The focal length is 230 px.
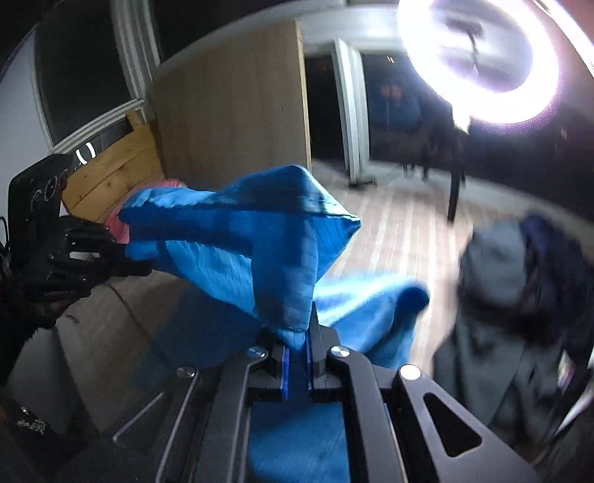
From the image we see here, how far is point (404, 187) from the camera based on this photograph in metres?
0.476

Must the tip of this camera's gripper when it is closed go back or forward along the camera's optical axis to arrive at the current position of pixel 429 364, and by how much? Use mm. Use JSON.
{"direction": "forward", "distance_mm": 82}

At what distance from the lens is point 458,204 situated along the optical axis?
1.350 ft

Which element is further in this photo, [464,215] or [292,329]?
[464,215]

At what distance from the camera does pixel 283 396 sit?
6.7 cm

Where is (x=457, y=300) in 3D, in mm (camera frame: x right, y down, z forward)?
(230, 75, 262)

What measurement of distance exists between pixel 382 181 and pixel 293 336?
0.503m

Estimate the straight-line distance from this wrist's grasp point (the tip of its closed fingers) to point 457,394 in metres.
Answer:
0.227

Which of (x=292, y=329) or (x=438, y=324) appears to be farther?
(x=438, y=324)

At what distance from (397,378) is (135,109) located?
98.6 cm

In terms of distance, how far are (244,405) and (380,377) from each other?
0.049 meters

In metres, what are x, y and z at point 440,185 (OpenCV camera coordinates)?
(0.354, -0.154, 0.466)

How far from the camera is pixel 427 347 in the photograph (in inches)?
8.92

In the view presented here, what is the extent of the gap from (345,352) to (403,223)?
371 mm

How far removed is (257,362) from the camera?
2.96 inches

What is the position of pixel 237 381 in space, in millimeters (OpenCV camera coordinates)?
(-19, 43, 64)

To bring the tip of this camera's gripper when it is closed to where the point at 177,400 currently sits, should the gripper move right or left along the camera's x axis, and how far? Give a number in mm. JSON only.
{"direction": "left", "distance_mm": 39}

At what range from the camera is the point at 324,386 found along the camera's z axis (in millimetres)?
68

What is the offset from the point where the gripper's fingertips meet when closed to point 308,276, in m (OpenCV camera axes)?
(0.004, -0.025, -0.036)

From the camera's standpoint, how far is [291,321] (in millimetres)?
92

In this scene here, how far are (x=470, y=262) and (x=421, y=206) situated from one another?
20.9 centimetres

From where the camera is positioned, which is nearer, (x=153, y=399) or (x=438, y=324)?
(x=153, y=399)

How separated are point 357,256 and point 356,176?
269mm

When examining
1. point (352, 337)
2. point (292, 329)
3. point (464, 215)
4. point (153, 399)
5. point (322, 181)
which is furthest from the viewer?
point (322, 181)

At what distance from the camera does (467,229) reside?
355mm

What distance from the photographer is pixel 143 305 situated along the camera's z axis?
34.2 centimetres

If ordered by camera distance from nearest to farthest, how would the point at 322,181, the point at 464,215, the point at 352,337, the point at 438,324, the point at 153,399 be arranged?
the point at 153,399, the point at 352,337, the point at 438,324, the point at 464,215, the point at 322,181
